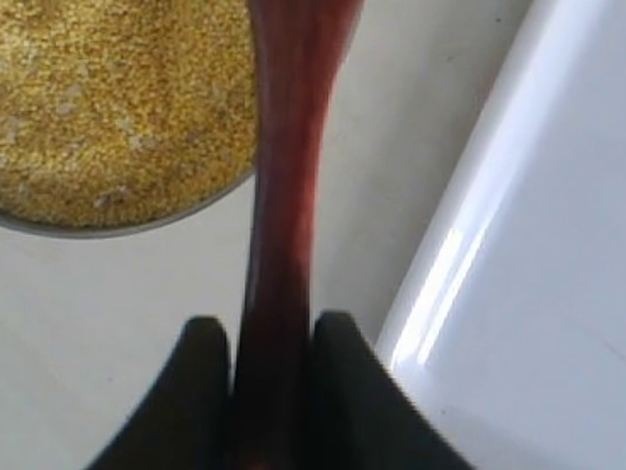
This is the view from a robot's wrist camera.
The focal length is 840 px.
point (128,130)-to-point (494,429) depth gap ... 66 millimetres
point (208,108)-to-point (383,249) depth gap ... 62 millimetres
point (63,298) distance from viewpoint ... 297 millimetres
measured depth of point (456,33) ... 251 millimetres
